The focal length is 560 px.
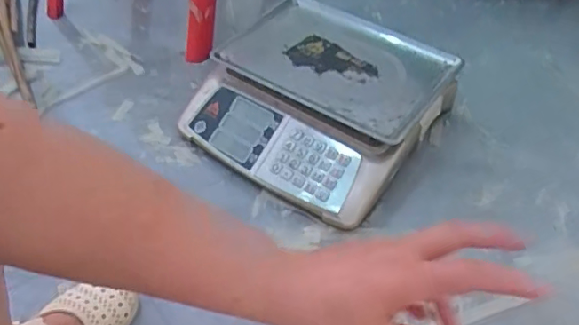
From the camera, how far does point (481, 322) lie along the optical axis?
712 millimetres

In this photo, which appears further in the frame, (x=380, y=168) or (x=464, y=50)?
(x=464, y=50)

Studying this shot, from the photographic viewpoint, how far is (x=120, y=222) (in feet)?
0.97

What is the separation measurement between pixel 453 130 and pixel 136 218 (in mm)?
738

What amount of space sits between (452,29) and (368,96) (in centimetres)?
44.2

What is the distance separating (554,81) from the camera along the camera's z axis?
3.478 ft

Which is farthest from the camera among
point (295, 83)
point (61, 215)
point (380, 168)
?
point (295, 83)

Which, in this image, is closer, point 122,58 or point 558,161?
point 558,161

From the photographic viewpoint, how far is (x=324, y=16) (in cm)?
97.5

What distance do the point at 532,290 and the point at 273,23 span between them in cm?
74.6

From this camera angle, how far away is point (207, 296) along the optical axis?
32.1 centimetres

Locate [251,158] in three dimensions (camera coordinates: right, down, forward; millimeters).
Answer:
(-57, -6, 841)

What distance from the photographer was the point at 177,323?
696mm

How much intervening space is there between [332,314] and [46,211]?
0.17m

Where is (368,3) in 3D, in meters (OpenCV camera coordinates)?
(0.165, -0.336, 1.175)

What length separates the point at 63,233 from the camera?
0.29 meters

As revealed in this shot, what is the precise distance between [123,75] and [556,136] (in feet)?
2.54

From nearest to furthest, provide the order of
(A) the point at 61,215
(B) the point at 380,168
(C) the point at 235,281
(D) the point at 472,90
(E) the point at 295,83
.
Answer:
1. (A) the point at 61,215
2. (C) the point at 235,281
3. (B) the point at 380,168
4. (E) the point at 295,83
5. (D) the point at 472,90

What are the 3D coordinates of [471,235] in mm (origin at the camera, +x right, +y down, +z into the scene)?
(116, 47, 357)

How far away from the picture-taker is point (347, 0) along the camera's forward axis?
1.18 m

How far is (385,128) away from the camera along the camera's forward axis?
802 millimetres

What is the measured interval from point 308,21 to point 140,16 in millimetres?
371

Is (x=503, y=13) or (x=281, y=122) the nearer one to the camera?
(x=281, y=122)
